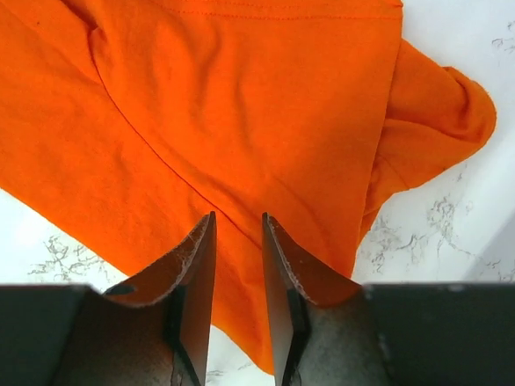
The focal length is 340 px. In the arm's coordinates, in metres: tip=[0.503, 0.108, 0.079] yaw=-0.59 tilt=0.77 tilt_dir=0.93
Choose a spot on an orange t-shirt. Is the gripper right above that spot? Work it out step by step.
Orange t-shirt: at (141, 98)
Spot straight below the gripper: (234, 200)
Gap right in the image ≈ -0.053 m
Gap up in the image ≈ 0.061 m
Image right, in the arm's axes = (cos(yaw), sin(yaw)) = (cos(-0.59), sin(-0.59)) = (0.831, -0.556)
Image up, in the arm's axes = (-sin(yaw), cos(yaw)) = (0.556, 0.831)
Move = gap right * image right + gap up * image up = -0.053 * (0.831, -0.556) + 0.061 * (0.556, 0.831) = (-0.010, 0.080) m
Target = tip + move = (0.503, 0.108) + (-0.010, 0.080) = (0.493, 0.188) m
Length of the move = sqrt((-0.010)^2 + 0.080^2) = 0.081 m
Lined up (within 0.02 m)? 0.081 >= 0.02, so no
